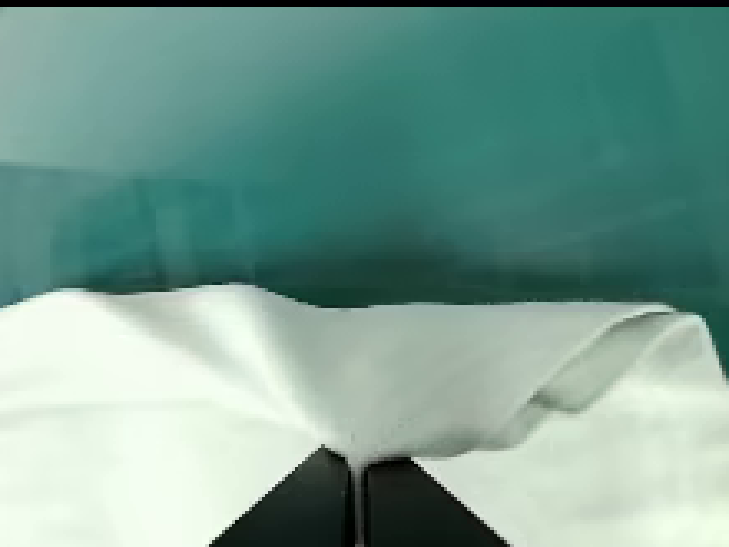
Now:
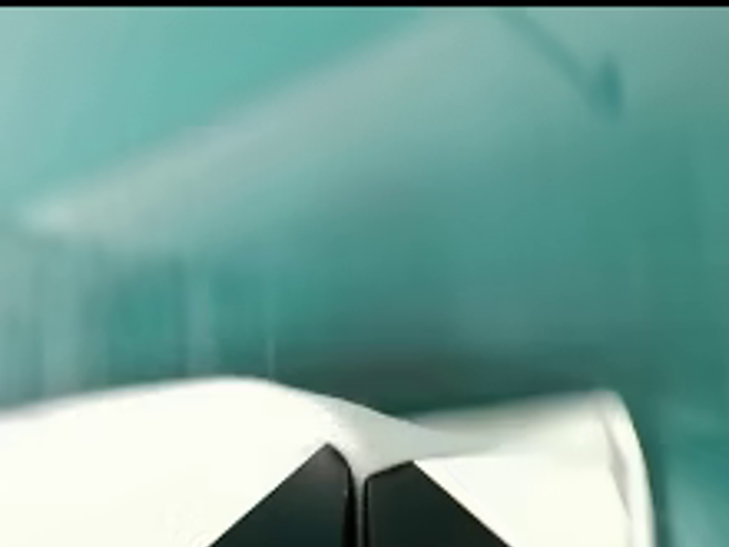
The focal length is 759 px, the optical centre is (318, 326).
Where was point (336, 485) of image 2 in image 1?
on the gripper
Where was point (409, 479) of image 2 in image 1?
on the gripper
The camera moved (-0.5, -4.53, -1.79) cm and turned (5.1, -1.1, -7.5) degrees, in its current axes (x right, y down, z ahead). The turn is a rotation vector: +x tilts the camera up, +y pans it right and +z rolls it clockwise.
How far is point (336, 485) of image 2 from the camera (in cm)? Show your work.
Match in image 1: it moves with the camera, so can't triangulate
Depth by eye ~ 13.3 cm
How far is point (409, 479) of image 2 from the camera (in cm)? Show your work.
Match in image 1: it moves with the camera, so can't triangulate
Depth by eye ~ 13.6 cm
